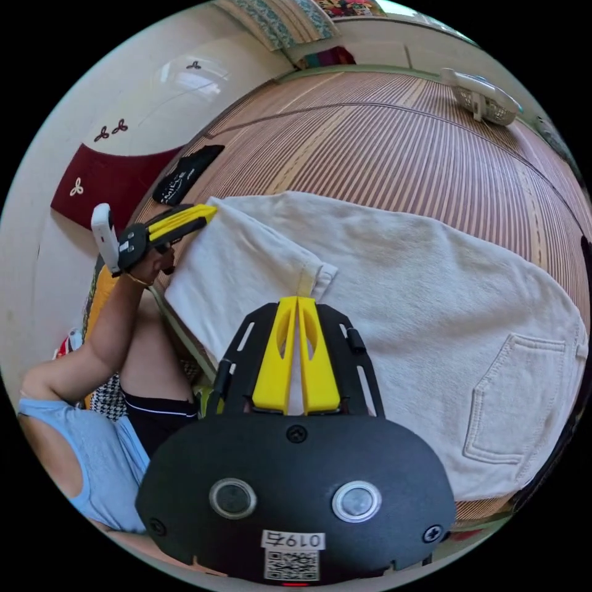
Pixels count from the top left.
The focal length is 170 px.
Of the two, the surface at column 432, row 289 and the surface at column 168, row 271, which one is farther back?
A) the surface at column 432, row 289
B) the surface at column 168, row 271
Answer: B)
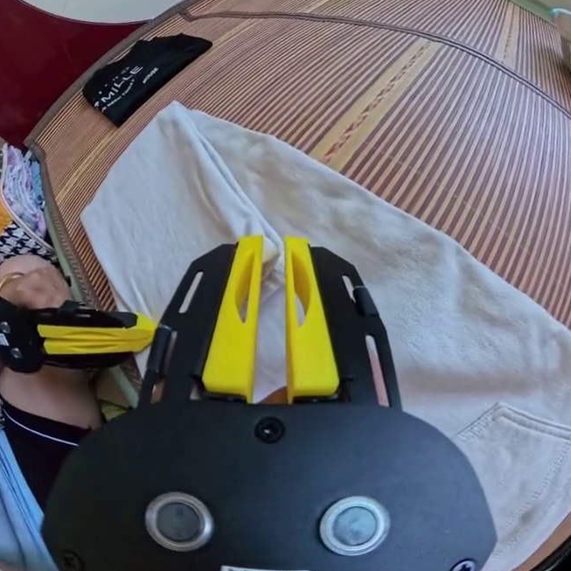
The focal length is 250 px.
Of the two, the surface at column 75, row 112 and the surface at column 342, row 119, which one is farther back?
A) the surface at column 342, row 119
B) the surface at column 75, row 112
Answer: B)
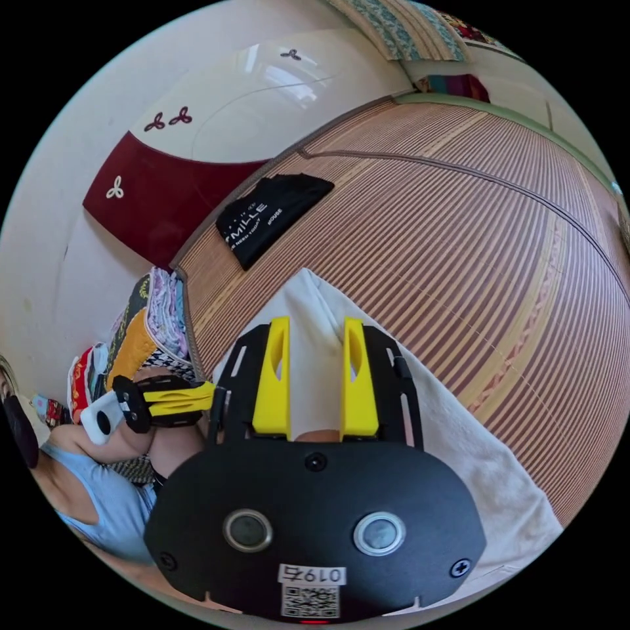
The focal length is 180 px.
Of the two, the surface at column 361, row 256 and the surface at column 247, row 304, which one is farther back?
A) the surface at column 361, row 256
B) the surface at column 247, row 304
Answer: B)
